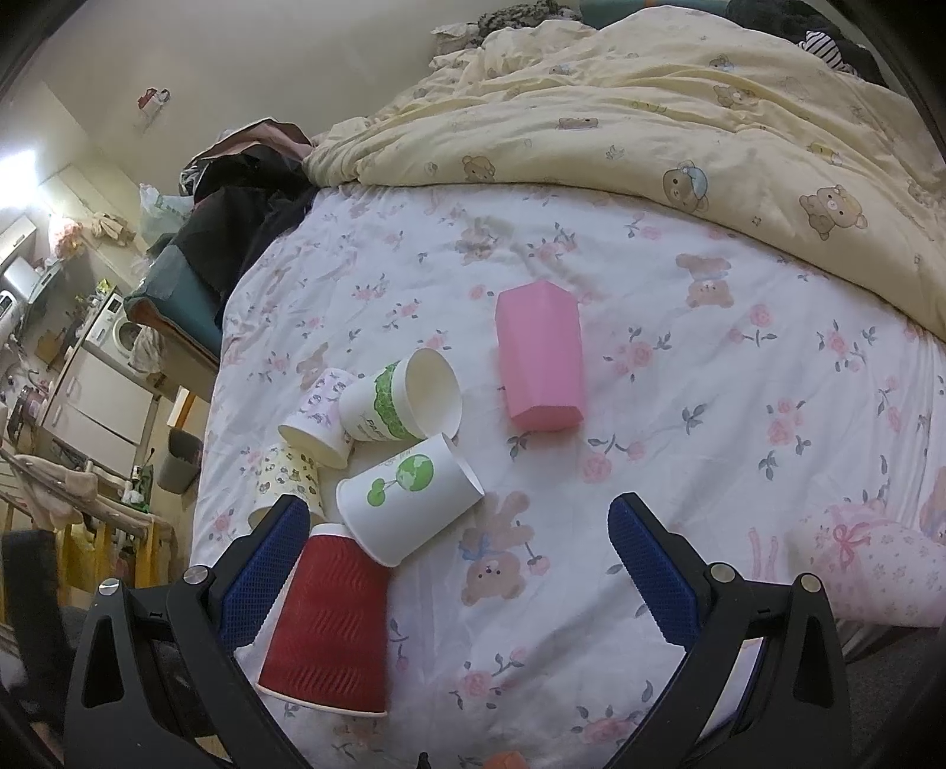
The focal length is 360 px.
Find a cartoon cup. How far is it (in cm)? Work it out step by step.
Location: (399, 503)
Edge pixels: (384, 462), (435, 534)
Size in pixels = √((435 - 384)² + (534 - 462)²) = 88 px
Actual size ≈ 5.6 cm
Distance from the camera = focal length · actual size / size in pixels = 360 · 5.6 / 88 = 22.9 cm
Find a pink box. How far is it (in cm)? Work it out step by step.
Location: (537, 316)
Edge pixels: (534, 282), (546, 431)
Size in pixels = √((546 - 534)² + (431 - 282)²) = 149 px
Actual size ≈ 10.5 cm
Distance from the camera = focal length · actual size / size in pixels = 360 · 10.5 / 149 = 25.4 cm
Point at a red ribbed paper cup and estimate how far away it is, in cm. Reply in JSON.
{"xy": [326, 658], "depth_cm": 15.7}
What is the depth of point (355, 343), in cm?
39.8
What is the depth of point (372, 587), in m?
0.207
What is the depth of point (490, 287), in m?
0.355
